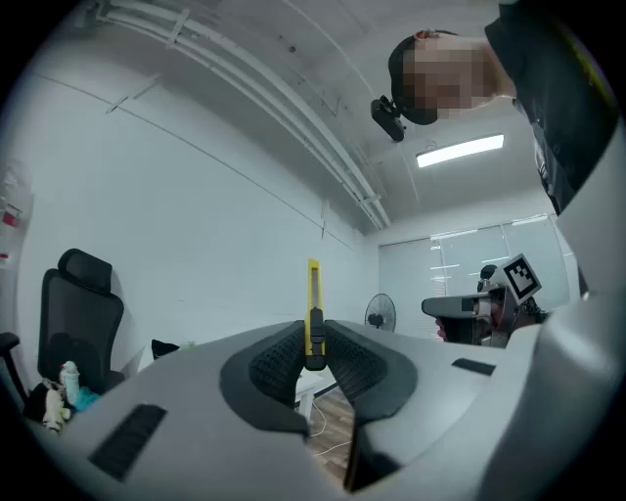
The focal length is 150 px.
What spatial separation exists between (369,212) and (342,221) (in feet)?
1.619

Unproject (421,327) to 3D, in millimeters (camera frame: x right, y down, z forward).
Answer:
(1578, 1130, 1729)

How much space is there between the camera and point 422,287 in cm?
195.2

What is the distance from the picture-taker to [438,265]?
6.181ft

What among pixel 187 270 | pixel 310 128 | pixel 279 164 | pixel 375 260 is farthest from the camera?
pixel 375 260

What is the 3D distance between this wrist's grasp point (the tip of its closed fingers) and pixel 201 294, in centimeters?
107.5

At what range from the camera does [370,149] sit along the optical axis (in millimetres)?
2088

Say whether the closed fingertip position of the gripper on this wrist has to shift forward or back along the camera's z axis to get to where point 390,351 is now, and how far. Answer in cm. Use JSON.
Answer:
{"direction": "back", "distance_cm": 4.7}

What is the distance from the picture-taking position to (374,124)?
5.570 ft

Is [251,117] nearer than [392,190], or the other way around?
[251,117]

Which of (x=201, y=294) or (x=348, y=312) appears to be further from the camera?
(x=348, y=312)

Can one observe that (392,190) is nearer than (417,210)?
No

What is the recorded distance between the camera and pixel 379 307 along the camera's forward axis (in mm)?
1934

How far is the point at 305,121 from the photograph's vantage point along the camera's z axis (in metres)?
1.196

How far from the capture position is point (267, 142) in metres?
1.427

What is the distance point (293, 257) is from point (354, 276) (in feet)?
4.355

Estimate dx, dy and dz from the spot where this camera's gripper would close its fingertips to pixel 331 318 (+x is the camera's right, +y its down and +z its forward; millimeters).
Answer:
(226, 836, 1698)

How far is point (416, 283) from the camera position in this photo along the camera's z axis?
2.035 meters

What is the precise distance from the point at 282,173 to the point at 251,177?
0.415 m

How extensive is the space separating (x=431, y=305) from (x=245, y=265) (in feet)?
3.853

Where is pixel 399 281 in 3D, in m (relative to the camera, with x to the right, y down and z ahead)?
(1.438, 0.519, 2.224)

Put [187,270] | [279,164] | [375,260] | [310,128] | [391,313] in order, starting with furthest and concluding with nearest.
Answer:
[375,260]
[391,313]
[279,164]
[310,128]
[187,270]

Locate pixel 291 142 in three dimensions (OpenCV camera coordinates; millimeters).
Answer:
(-288, -1476, 1745)

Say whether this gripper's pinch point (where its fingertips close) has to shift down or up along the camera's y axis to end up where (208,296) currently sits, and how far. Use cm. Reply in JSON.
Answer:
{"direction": "down", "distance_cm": 26.3}

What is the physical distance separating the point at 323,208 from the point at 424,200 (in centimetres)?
198.4

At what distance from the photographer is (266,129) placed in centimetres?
142.8

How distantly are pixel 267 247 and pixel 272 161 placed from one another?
3.143ft
